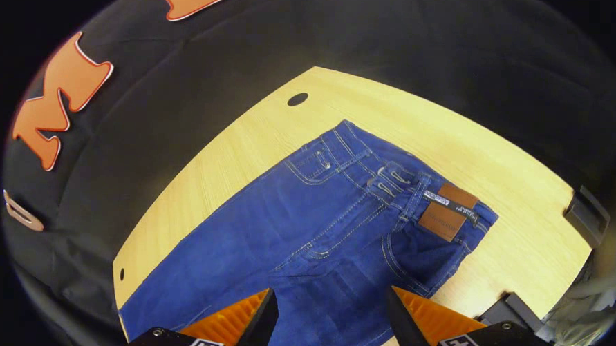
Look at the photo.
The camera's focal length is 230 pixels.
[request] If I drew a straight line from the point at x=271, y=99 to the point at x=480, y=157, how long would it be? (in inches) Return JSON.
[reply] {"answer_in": 20.6}
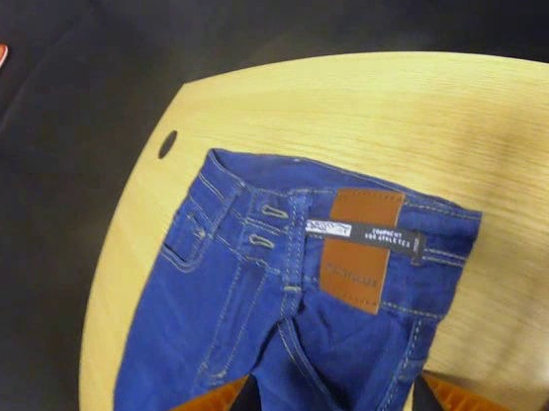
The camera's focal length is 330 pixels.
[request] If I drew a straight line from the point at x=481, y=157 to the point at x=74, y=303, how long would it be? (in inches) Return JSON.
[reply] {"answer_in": 30.1}
